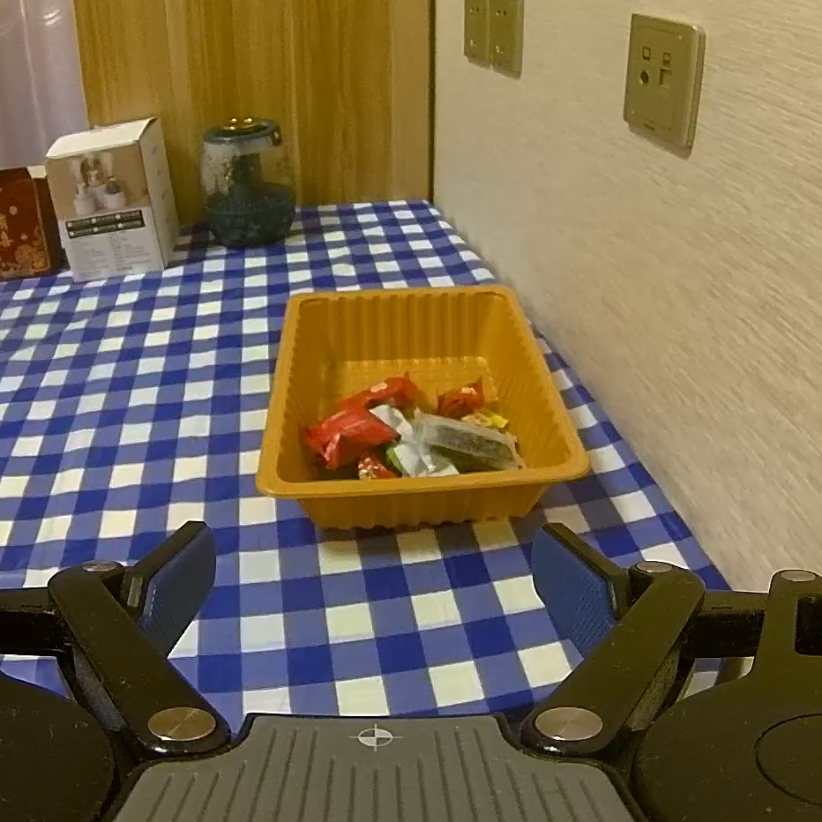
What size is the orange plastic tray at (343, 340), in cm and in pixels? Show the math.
Real span ≈ 21.6 cm
Opposite edges: (268, 414), (561, 400)
Apparent span = sqrt((561 - 268)^2 + (414 - 400)^2) = 293 px
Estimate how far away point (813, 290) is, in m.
0.30
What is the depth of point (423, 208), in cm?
98.9
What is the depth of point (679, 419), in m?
0.45
